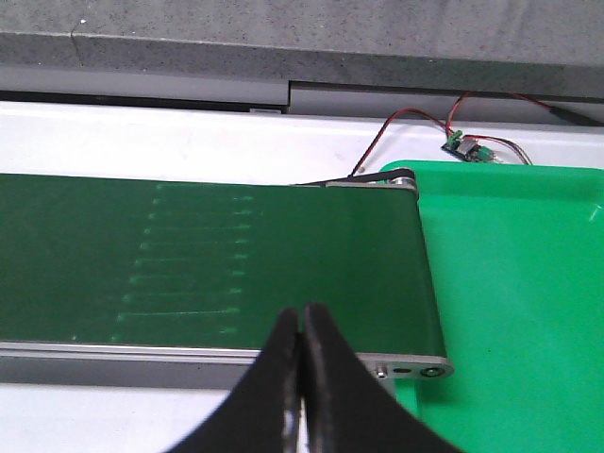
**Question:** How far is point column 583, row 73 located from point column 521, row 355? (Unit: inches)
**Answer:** About 12.4 in

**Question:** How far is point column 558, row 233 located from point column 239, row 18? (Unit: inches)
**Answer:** About 15.9 in

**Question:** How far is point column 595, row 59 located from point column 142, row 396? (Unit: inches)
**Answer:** About 21.5 in

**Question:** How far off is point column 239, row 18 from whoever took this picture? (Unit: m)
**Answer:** About 0.523 m

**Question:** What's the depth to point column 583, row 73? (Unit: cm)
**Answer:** About 49.6 cm

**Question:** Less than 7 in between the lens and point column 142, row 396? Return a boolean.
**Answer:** False

